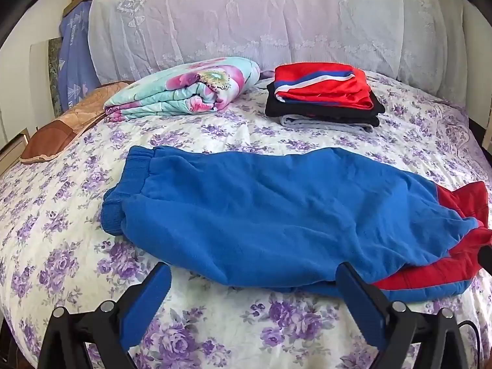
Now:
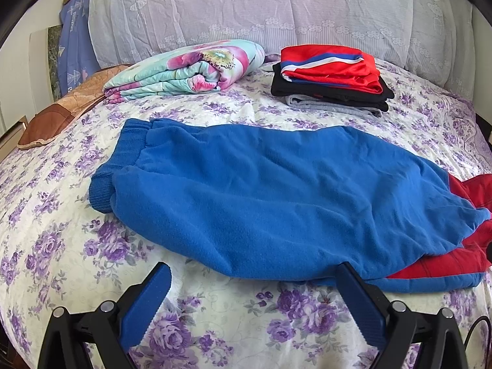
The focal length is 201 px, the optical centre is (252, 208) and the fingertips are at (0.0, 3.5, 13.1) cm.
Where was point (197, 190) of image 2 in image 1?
[197, 214]
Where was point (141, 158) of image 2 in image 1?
[146, 186]
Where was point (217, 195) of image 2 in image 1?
[215, 218]
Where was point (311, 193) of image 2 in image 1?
[300, 214]
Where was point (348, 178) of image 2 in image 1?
[335, 199]
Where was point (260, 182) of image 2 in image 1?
[254, 205]
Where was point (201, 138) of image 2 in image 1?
[199, 166]
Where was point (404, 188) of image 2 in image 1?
[389, 205]
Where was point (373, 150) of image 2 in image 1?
[360, 169]
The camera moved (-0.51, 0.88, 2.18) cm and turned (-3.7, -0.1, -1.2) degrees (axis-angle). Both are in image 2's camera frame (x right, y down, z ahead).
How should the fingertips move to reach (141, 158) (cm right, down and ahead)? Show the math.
Match in image 1: (146, 186)
Lens distortion: too large to triangulate
Estimated depth ≈ 15.5 cm
Right of the camera ≈ -9.9 cm
Down from the camera ≈ -4.5 cm
Offset = (right, down, depth) - fingertips = (-9.9, -4.5, 15.5) - (0.0, 3.5, 13.1) = (-9.9, -8.0, 2.4) cm
Would the fingertips close on that exact spot? no
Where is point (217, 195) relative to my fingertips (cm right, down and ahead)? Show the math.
Match in image 1: (215, 218)
Lens distortion: small
With the camera's turn undone = (215, 218) rotated by (3.7, 0.1, 1.2) degrees = (215, 204)
Parallax in y = 204 - 195 = 9 px, too small to triangulate
Estimated depth ≈ 14.1 cm
Right of the camera = (x - centre x) × depth / focal length = (217 - 252) × 14.1 / 201 = -2.5 cm
Down from the camera = (y - centre y) × depth / focal length = (195 - 208) × 14.1 / 201 = -0.9 cm
Offset = (right, down, depth) - fingertips = (-2.5, -0.9, 14.1) - (0.0, 3.5, 13.1) = (-2.5, -4.4, 1.0) cm
Would the fingertips close on that exact spot? no
